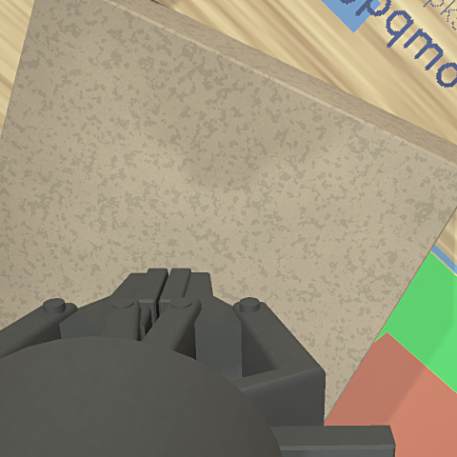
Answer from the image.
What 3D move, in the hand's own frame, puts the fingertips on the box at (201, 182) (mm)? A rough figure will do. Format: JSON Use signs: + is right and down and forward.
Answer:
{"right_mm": 4, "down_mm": -21, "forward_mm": 49}
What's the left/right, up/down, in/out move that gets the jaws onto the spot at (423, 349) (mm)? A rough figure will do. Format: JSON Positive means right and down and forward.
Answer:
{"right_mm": 93, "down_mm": 64, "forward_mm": 82}
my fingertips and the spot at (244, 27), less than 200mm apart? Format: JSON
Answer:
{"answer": true}
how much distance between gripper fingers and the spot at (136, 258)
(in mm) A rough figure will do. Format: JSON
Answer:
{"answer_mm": 58}
